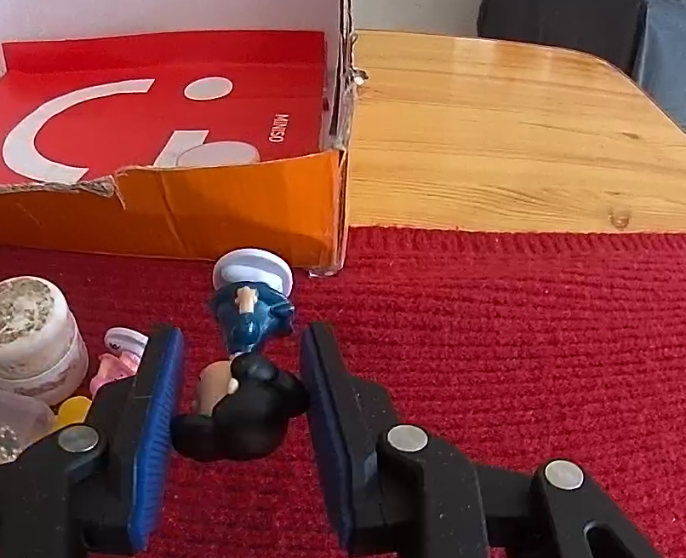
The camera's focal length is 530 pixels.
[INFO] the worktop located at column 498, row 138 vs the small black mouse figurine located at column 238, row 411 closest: small black mouse figurine
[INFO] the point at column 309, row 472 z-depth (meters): 0.146
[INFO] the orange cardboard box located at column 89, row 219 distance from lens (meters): 0.170
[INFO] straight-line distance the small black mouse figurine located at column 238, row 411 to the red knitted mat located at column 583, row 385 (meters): 0.129
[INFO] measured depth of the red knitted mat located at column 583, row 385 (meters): 0.173
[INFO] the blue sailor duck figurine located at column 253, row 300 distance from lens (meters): 0.122
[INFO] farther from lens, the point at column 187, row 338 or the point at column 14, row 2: point at column 14, row 2
